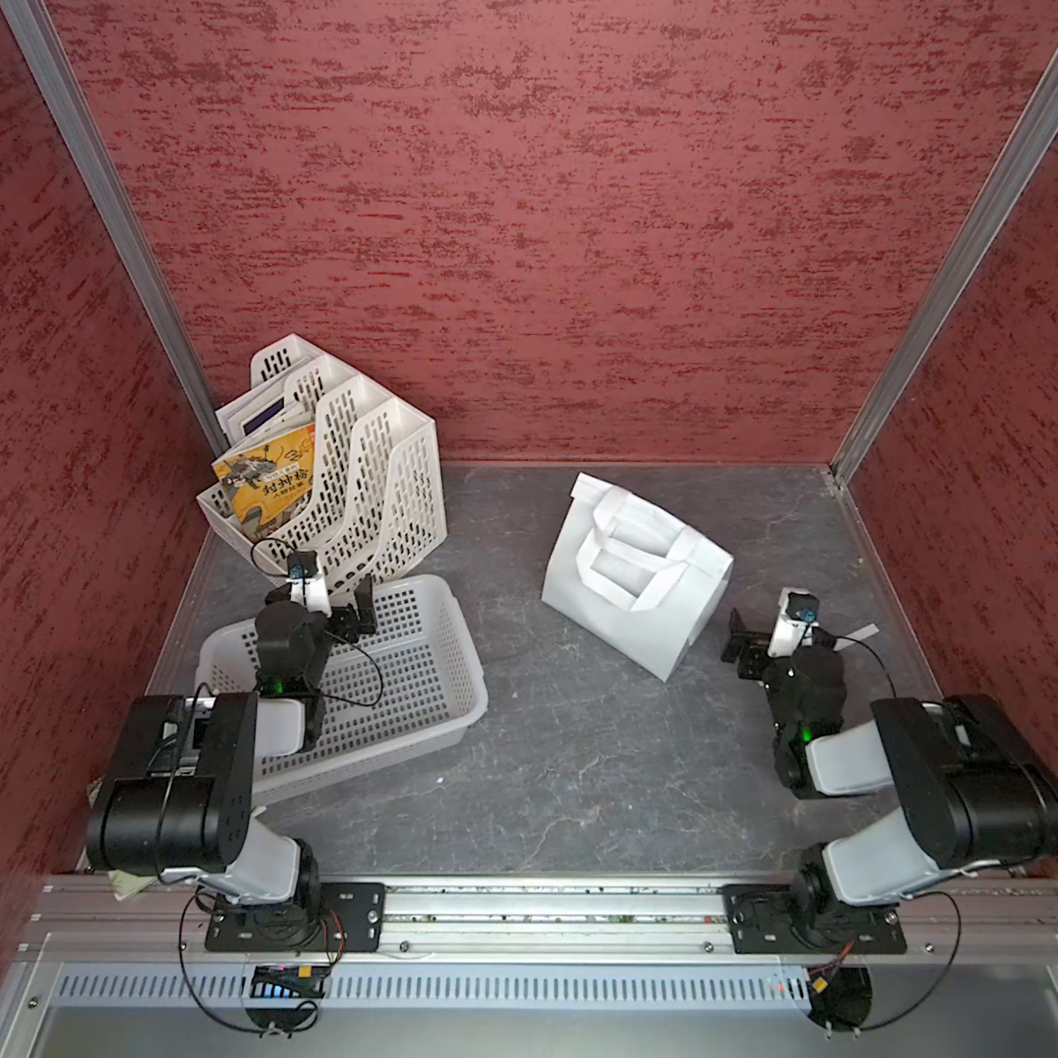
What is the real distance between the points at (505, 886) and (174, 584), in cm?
72.4
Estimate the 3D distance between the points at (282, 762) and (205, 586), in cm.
38.1
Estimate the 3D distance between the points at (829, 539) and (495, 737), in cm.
69.5
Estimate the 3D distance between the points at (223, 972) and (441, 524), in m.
0.654
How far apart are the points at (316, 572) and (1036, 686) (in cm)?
93.3
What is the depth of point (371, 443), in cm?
95.4
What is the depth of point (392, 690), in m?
0.935
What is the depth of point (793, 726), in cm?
73.2
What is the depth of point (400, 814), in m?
0.830
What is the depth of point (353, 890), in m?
0.770
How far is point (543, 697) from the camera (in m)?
0.938
